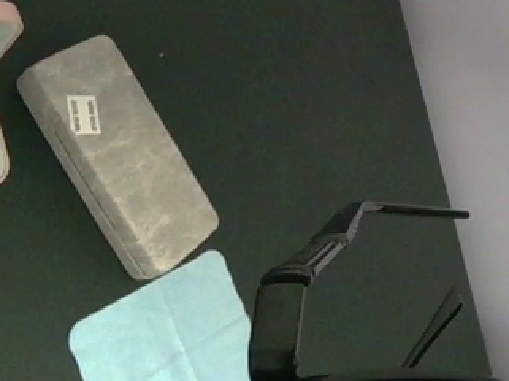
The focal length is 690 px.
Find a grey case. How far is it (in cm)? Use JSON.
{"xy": [84, 97], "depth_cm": 44.8}
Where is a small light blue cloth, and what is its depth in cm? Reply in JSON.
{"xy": [159, 346], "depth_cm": 47.3}
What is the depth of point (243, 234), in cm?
56.0
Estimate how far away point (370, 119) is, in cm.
73.3
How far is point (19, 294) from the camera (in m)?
0.415
